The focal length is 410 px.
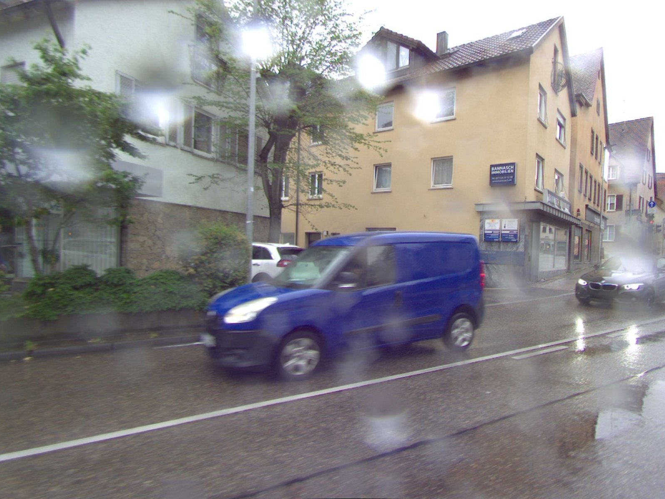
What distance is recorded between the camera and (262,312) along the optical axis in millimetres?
5078

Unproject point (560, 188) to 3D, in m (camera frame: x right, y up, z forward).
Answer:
(11.91, 3.09, 20.75)

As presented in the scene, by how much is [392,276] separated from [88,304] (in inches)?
194

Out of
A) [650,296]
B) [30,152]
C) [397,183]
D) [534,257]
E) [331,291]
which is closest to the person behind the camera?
[331,291]

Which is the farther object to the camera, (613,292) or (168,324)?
(613,292)

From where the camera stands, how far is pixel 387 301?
5.45m

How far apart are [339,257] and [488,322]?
2937 millimetres

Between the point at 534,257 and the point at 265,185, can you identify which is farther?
the point at 534,257

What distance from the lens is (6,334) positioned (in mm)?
6379

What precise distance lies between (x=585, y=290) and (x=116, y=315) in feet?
38.1

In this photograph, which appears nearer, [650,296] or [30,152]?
[30,152]

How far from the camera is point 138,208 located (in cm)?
1168

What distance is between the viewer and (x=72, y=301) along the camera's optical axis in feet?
22.2

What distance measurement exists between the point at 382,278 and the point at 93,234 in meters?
9.11

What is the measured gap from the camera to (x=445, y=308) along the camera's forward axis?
6.05 metres

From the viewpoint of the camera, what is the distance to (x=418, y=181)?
18.2 metres

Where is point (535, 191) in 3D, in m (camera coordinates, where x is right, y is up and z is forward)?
(8.69, 2.36, 16.98)

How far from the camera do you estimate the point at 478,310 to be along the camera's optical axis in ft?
20.7

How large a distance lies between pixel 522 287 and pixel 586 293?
11.4ft

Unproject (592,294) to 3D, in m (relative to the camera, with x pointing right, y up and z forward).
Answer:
(7.45, -1.23, 11.26)

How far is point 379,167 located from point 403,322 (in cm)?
1532

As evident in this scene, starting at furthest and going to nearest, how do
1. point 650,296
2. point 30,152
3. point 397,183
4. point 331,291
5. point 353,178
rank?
point 353,178
point 397,183
point 650,296
point 30,152
point 331,291

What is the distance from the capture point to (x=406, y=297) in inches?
220
